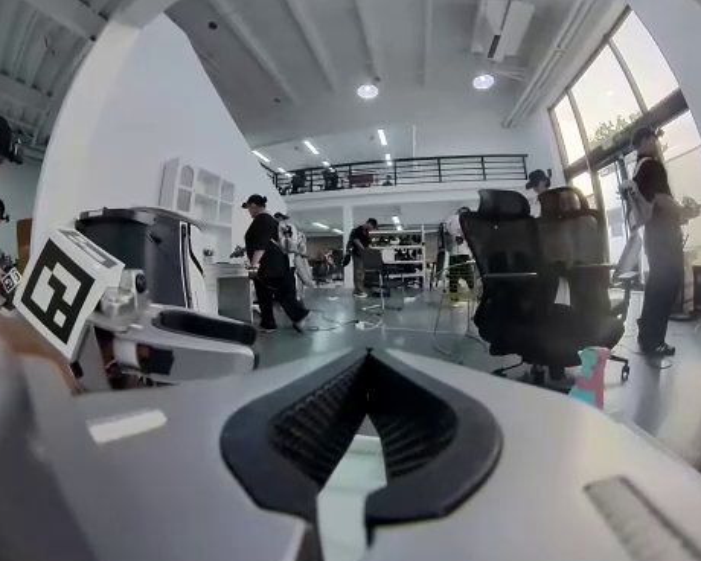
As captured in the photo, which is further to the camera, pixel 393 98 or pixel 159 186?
pixel 393 98

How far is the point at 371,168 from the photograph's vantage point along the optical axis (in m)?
5.876

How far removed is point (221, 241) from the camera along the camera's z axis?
292.4cm

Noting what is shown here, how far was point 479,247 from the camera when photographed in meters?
1.014

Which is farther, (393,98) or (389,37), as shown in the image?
(393,98)

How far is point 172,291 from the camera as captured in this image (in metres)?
1.137

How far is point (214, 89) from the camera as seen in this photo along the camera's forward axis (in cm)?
234.9

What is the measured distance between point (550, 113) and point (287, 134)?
274.73 inches

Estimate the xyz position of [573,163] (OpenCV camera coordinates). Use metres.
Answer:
(4.387, -2.095, 2.913)

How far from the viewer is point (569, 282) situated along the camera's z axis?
0.962 m

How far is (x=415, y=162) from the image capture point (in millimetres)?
5411

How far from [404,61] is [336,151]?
326.1 cm

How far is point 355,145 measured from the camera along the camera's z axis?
6142 mm

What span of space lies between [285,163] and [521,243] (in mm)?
7409

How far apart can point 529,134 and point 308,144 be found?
20.576 ft

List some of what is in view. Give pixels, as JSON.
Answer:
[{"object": "bottle", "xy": [588, 377]}]

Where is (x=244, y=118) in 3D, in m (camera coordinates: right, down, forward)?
(-3.404, -4.824, 5.671)

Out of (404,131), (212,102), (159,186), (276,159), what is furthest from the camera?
(276,159)
